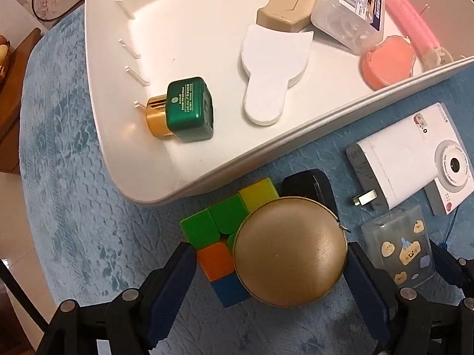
Input: If the robot picked up the gold cap located at x=290, y=247 and carried it over to the cube located at x=262, y=191, would it move up or down in the image?
(A) up
(B) down
Output: A
Input: Is the gold cap located at x=290, y=247 too broad to fit between fingers with a 7 centimetres opening?
(A) Yes
(B) No
Output: B
